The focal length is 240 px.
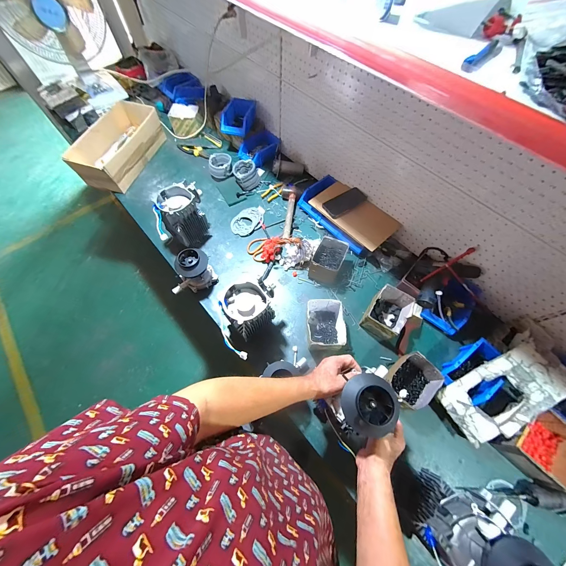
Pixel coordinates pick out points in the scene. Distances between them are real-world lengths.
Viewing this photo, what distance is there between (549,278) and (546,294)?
60mm

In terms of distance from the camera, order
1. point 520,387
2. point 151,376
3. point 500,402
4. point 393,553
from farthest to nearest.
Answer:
point 151,376 > point 500,402 > point 520,387 > point 393,553

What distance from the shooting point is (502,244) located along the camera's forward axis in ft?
2.281

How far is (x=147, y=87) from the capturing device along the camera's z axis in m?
1.516

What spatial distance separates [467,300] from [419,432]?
441 mm

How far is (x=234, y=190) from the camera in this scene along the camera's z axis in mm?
1090

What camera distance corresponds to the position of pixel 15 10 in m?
1.027

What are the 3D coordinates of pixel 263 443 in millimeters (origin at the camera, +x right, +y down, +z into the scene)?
(-32, 271, 407)

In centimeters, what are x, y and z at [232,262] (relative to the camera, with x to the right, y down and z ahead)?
(-19.8, -8.0, 95.2)

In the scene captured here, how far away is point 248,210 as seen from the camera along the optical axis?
1052mm

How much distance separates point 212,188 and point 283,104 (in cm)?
46.5

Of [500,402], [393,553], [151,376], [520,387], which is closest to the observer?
[393,553]

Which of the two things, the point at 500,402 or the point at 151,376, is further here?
the point at 151,376

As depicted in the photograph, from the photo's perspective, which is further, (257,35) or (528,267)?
(257,35)

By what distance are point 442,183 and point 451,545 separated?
2.759 feet

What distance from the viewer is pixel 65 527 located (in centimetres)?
13.0

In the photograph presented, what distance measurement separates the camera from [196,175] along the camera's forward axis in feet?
3.793

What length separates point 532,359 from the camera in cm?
66.1

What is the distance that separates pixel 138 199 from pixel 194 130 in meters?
0.479

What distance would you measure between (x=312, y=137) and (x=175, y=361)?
144.0cm

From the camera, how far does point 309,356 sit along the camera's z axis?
2.621 feet

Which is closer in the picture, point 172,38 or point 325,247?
point 325,247

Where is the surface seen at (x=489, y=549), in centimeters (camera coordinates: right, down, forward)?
(32.3, 41.6, 37.7)
